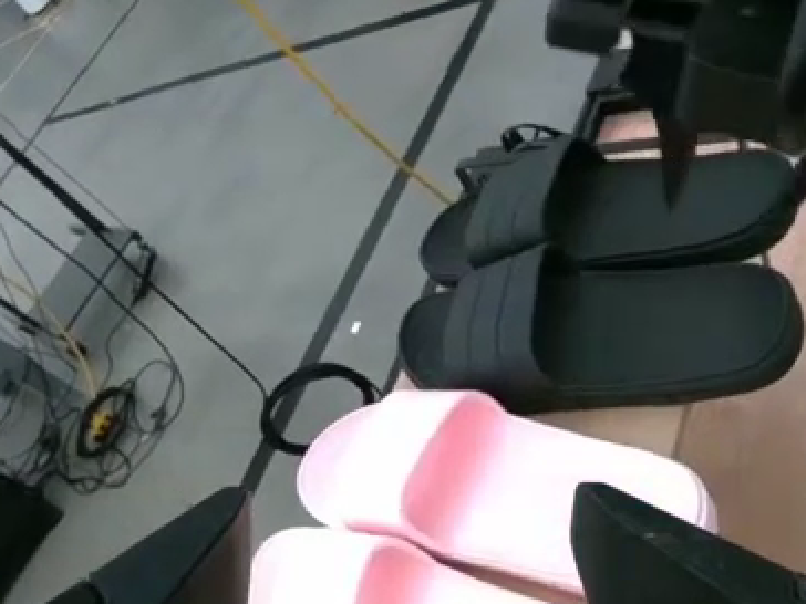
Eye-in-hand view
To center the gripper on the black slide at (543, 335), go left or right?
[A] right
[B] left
[A]
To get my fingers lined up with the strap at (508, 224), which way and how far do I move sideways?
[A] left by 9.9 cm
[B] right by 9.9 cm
[B]
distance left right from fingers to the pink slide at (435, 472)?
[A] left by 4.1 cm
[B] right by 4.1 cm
[B]
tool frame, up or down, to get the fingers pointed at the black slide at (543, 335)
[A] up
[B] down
[B]
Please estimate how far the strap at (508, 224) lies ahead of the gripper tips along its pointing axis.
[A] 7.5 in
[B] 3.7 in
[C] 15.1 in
[C]
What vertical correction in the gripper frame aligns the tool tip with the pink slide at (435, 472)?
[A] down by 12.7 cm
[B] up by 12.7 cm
[A]
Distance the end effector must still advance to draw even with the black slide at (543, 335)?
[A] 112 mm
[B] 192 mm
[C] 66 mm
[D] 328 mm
[D]
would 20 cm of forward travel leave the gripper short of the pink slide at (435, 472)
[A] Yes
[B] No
[A]
